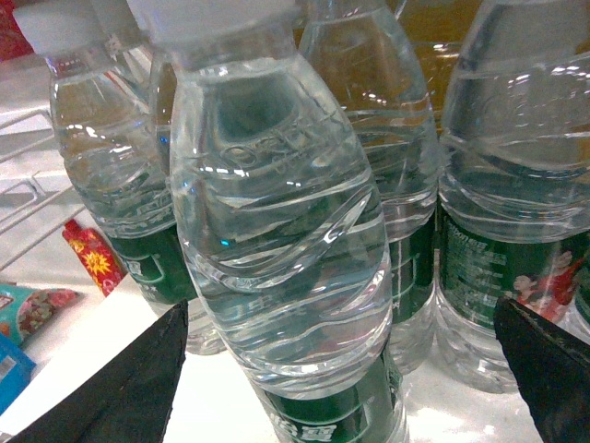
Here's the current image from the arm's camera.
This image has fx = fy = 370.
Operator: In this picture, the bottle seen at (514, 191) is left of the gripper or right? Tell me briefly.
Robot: That's right.
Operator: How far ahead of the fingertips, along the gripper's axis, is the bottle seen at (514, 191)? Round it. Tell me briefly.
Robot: 5 cm from the fingertips.
